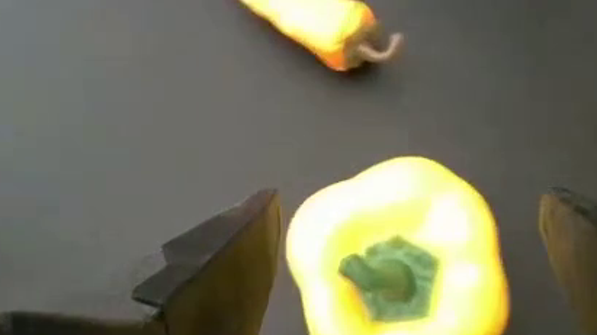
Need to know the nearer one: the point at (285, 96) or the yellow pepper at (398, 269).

the yellow pepper at (398, 269)

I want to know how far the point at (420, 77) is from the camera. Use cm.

23.6 cm

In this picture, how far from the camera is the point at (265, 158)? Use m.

0.241 m

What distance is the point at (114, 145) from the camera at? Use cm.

25.9 cm

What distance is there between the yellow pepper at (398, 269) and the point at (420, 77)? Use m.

0.126 m

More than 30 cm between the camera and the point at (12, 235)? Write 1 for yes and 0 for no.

0

